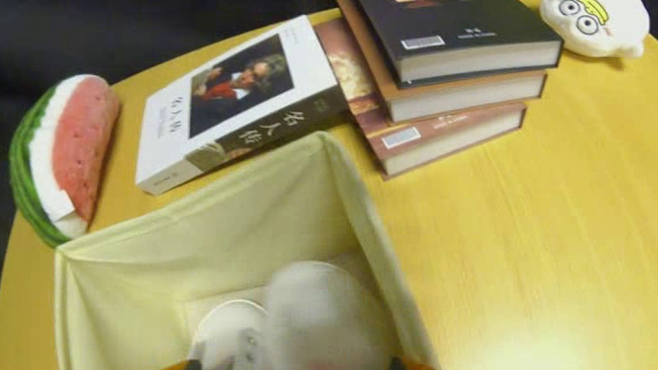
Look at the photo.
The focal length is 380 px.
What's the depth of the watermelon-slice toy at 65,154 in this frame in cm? 41.1 centimetres
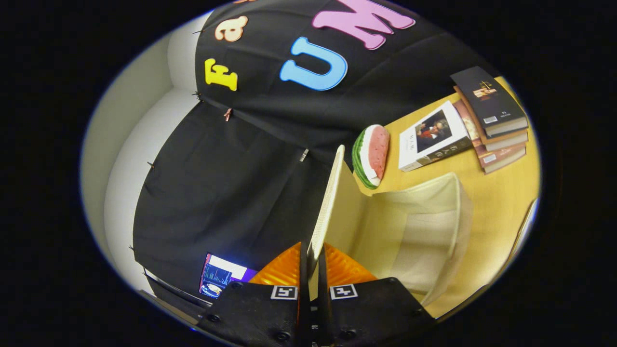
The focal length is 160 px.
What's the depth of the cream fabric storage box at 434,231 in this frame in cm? 27.7 centimetres
